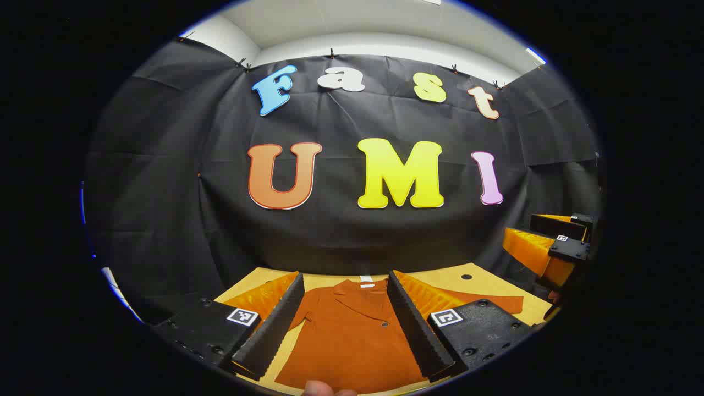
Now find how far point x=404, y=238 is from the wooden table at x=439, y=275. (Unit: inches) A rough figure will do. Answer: 11 in
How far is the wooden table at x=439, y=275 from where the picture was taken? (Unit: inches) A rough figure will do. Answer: 26 in
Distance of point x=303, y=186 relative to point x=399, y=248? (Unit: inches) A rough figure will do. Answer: 19 in
